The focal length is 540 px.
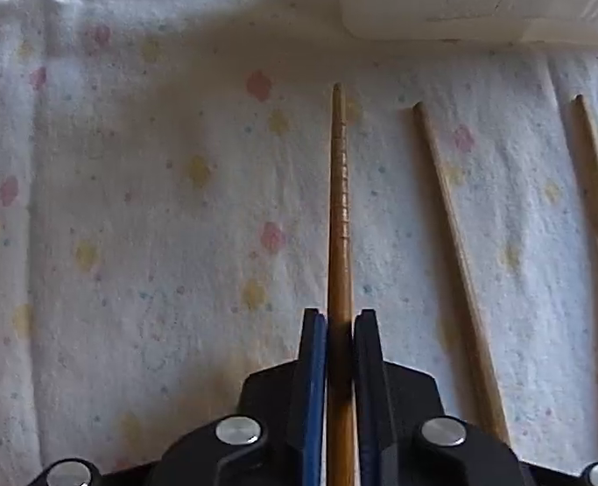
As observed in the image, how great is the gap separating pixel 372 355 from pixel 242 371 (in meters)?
0.05

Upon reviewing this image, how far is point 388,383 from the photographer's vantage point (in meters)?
0.09

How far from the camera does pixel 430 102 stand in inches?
6.55

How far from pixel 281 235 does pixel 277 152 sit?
0.03 m

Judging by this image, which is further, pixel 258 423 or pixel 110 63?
pixel 110 63

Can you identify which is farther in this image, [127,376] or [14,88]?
[14,88]

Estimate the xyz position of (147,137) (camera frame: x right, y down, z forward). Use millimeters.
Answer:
(-46, -31, 158)

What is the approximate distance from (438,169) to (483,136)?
0.02 meters

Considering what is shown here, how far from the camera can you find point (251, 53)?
168 mm

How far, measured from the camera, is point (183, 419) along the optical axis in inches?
5.41

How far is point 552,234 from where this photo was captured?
6.19 inches

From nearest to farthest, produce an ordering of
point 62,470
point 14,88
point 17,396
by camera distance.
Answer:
1. point 62,470
2. point 17,396
3. point 14,88

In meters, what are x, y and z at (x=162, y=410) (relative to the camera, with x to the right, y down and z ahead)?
(-0.037, 0.045, 0.138)

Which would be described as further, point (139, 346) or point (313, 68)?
point (313, 68)

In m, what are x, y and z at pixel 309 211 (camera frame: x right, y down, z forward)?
(0.003, -0.009, 0.155)

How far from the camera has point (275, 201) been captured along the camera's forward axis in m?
0.15

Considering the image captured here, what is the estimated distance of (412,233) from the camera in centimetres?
15.5

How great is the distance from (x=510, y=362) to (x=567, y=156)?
7.3 centimetres

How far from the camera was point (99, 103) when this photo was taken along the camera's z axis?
0.16 meters

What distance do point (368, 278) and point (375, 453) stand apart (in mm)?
76

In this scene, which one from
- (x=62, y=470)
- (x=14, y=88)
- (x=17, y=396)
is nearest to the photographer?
(x=62, y=470)

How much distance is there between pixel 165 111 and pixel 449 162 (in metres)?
0.09

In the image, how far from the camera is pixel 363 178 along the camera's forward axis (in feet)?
0.52
